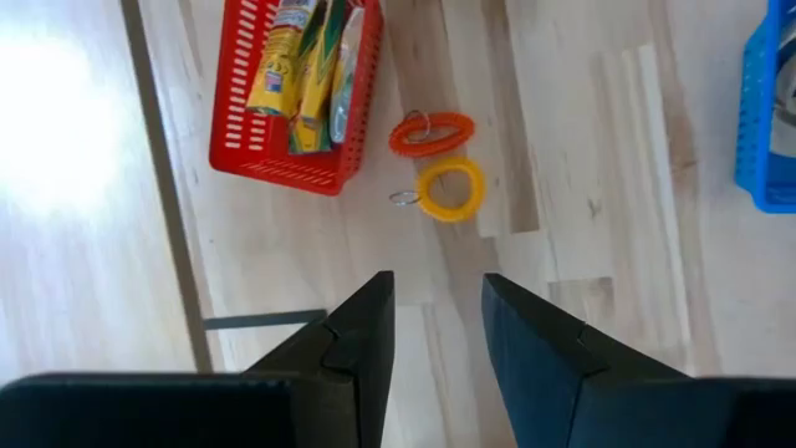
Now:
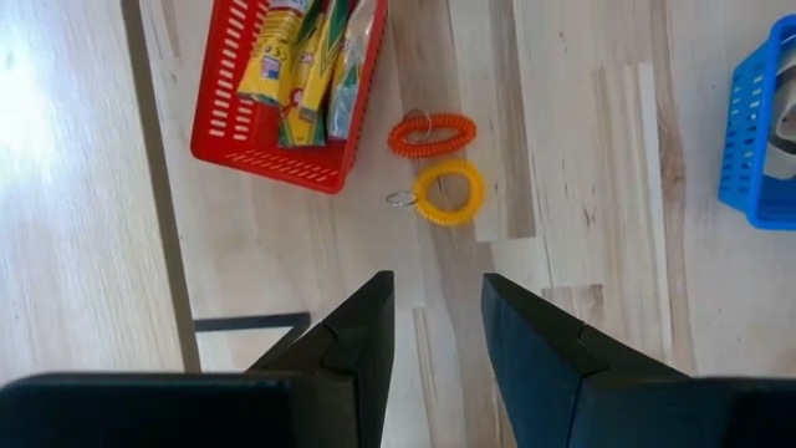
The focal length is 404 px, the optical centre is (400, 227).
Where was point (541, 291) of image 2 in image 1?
[547, 286]
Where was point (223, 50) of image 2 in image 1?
[233, 69]
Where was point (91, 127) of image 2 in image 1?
[110, 148]
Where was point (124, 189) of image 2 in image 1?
[139, 201]
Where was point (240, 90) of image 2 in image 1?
[249, 104]
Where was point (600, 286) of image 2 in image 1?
[609, 279]
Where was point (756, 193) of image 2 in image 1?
[763, 174]
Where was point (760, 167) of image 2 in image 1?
[766, 146]
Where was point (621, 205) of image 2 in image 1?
[627, 194]
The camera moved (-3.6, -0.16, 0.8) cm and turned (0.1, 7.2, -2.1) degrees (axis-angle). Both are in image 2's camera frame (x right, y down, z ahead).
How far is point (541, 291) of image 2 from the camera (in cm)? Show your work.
Same point in image 1: (547, 286)
Lens distortion: small
Without the rotation = (547, 286) rotated by (-0.1, -7.2, 2.1) degrees = (490, 289)
Shift in x = 490 - 541 = -51 px
Pixels from centre = 490 - 400 = 90 px
Depth = (focal length * move right - pixels from centre * move ahead) / shift = (404 * (-3.6) - 90 * 0.8) / (-51) = (-1454.4 - 72) / (-51) = -1526.4 / (-51) = 29.9 cm
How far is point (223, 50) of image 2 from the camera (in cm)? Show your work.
Same point in image 1: (233, 69)
Lens distortion: small
Without the rotation = (233, 69) rotated by (-0.1, -7.2, 2.1) degrees = (177, 53)
Shift in x = 177 - 223 = -46 px
Pixels from centre = 177 - 400 = -223 px
Depth = (focal length * move right - pixels from centre * move ahead) / shift = (404 * (-3.6) - (-223) * 0.8) / (-46) = (-1454.4 - (-178.4)) / (-46) = -1276 / (-46) = 27.7 cm
